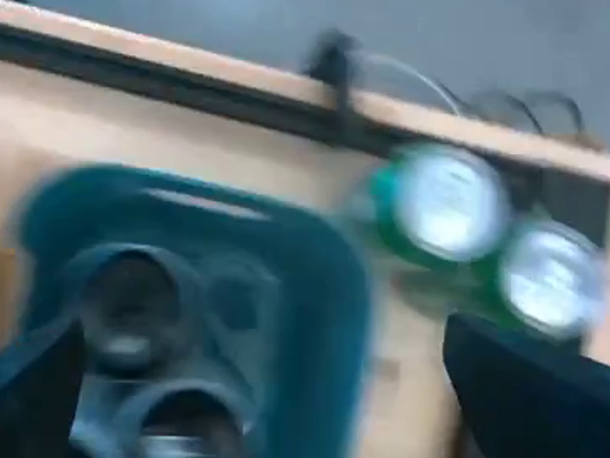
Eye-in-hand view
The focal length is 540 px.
Hey, which is nearer the camera, the surface at 361,353 or the surface at 584,111? The surface at 361,353
How far is the surface at 190,84 from me, looking through this camera? Round it. 0.4 meters
Estimate the distance between the camera and the surface at 208,442. Round it. 0.2 meters
